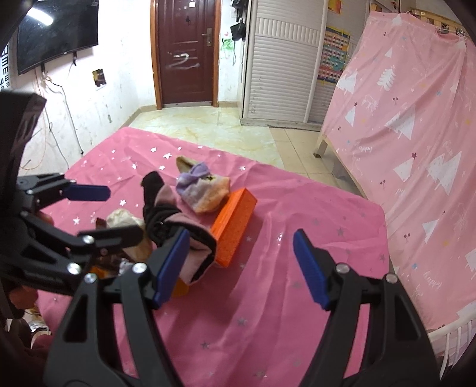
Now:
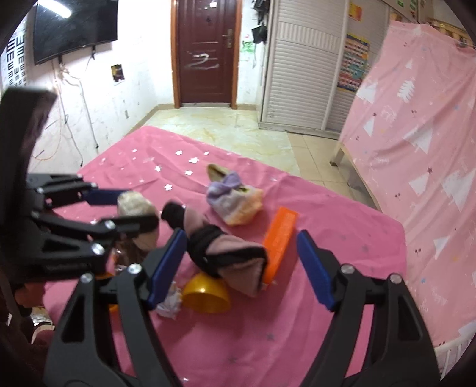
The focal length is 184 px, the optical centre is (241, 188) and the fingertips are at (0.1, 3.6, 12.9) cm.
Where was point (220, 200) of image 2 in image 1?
[187, 190]
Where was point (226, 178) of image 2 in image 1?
[194, 168]
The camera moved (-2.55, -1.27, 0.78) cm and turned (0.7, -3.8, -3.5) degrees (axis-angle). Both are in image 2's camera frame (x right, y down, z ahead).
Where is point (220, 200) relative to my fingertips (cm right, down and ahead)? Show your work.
In image 1: (187, 190)
Lens distortion: too large to triangulate
Estimated depth ≈ 21.1 cm
Right of the camera = (x - centre x) * depth / focal length = (220 - 241) * 21.1 / 184 = -2.4 cm
Down from the camera = (y - centre y) * depth / focal length = (200 - 188) * 21.1 / 184 = 1.4 cm
Offset = (right, down, depth) - fingertips = (-2.4, 1.4, 21.1) - (0.1, 3.6, 12.9) = (-2.5, -2.2, 8.2) cm
Between the fingers? no
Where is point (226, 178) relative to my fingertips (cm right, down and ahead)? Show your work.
In image 1: (194, 168)
Lens distortion: too large to triangulate
Estimated depth ≈ 22.3 cm
Right of the camera = (x - centre x) * depth / focal length = (226 - 241) * 22.3 / 184 = -1.8 cm
Down from the camera = (y - centre y) * depth / focal length = (178 - 188) * 22.3 / 184 = -1.2 cm
Offset = (right, down, depth) - fingertips = (-1.8, -1.2, 22.3) - (0.1, 3.6, 12.9) = (-1.9, -4.8, 9.4) cm
Between the fingers? no
